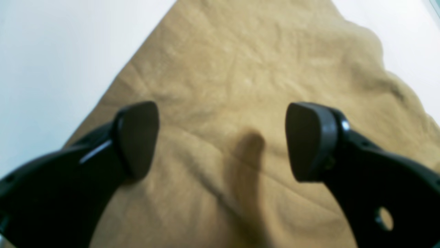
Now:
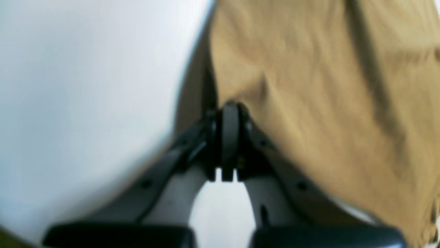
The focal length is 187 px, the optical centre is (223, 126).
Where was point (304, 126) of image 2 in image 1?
out of view
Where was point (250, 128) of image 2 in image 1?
moved
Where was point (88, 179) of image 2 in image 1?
out of view
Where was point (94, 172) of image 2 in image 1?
out of view
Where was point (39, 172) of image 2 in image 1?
out of view
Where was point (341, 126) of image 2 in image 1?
out of view
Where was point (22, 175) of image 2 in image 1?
out of view
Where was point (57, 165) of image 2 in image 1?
out of view
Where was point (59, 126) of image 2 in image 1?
out of view
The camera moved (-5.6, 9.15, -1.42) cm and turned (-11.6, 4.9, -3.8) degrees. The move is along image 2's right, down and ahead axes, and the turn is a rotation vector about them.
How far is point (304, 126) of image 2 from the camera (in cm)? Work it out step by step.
Same point in image 1: out of view, so can't triangulate
Depth by eye ~ 16.6 cm
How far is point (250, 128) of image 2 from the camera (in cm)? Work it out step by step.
Same point in image 1: it moved, so can't triangulate
Depth by eye ~ 9.7 cm
